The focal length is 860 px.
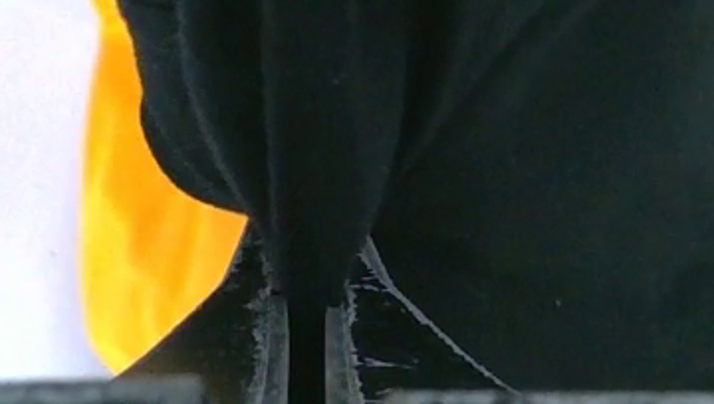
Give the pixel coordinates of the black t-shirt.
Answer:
(669, 145)

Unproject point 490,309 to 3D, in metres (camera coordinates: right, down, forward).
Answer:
(0.027, 0.021, 0.176)

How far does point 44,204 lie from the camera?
424 millimetres

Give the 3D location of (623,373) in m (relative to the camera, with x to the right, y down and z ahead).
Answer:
(0.057, 0.036, 0.189)

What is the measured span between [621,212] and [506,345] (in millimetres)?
38

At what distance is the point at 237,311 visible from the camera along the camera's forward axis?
98mm

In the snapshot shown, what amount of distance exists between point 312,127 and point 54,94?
13.93 inches

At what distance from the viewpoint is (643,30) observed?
182 mm

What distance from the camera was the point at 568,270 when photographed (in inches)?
7.17

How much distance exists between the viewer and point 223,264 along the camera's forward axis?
0.32 m

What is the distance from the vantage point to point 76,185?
438 millimetres

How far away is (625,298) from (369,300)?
104mm

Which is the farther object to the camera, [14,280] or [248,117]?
[14,280]

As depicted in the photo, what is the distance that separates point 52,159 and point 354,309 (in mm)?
364

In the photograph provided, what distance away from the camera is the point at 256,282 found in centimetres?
10.7

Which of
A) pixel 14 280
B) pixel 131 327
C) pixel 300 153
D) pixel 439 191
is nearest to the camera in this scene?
pixel 300 153

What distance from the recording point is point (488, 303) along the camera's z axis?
176 mm

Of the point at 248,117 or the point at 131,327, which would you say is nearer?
the point at 248,117
